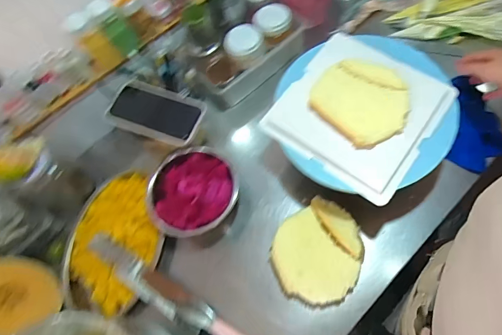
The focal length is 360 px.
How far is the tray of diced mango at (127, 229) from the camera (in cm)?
64.1
